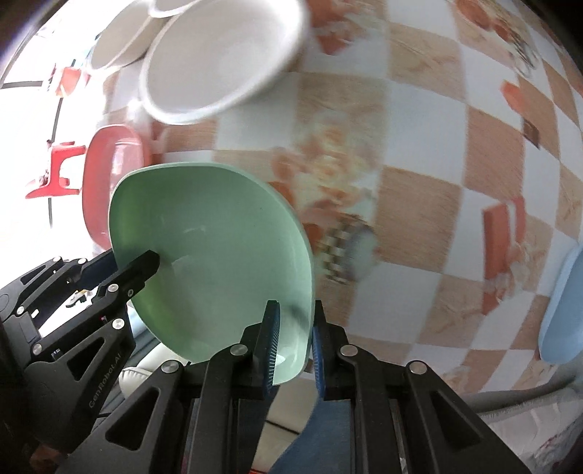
Q: what is distance of pixel 194,254 to the camera
Answer in cm.
A: 14.5
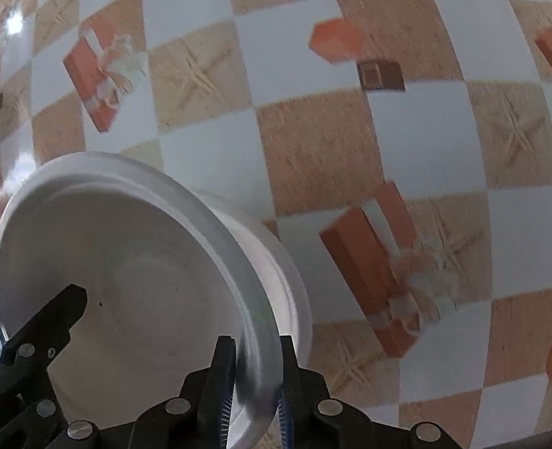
Q: what is distance of pixel 308,235 to the camera
Answer in cm.
A: 19.3
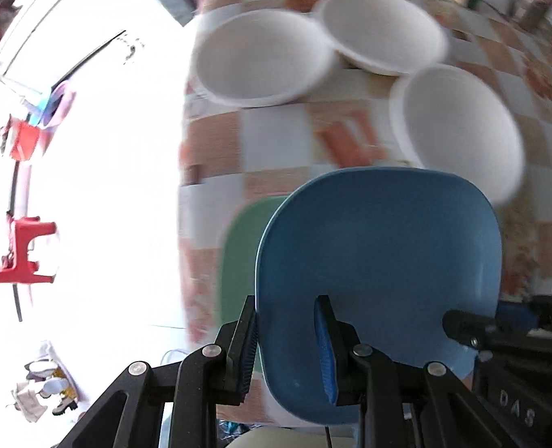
Q: what is distance of pixel 271,326 to the camera
Answer in cm.
A: 10.6
